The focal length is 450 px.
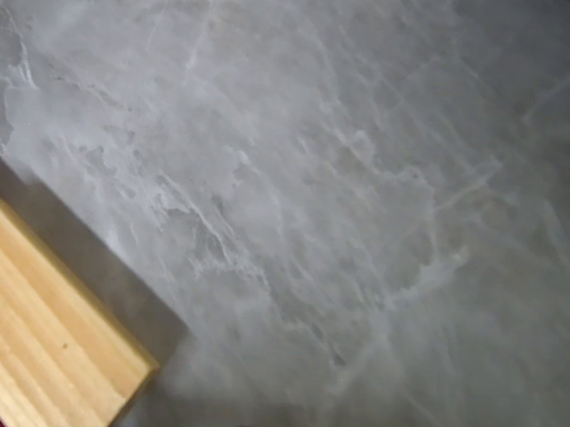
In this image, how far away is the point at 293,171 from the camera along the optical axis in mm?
118

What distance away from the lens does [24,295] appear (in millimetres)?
91

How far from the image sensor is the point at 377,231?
116mm

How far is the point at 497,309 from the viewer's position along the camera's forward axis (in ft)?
0.38

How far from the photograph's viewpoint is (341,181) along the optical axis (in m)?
0.12

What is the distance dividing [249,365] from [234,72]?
71 mm

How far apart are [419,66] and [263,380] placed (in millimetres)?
84

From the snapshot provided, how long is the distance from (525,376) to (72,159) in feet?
0.38

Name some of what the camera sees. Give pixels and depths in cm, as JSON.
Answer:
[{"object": "wood block", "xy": [26, 333], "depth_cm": 8.9}]

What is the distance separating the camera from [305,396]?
0.11 metres

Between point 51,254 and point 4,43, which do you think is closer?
point 51,254

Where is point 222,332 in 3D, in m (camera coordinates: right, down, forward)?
(-0.016, 0.026, 0.107)

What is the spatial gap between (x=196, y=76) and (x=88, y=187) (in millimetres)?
42

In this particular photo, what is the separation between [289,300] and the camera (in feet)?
0.36

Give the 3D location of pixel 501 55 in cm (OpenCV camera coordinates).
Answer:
(5.2, -3.8, 13.0)

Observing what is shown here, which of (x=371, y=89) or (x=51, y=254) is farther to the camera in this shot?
(x=371, y=89)

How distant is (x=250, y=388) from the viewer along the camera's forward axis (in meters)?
0.10
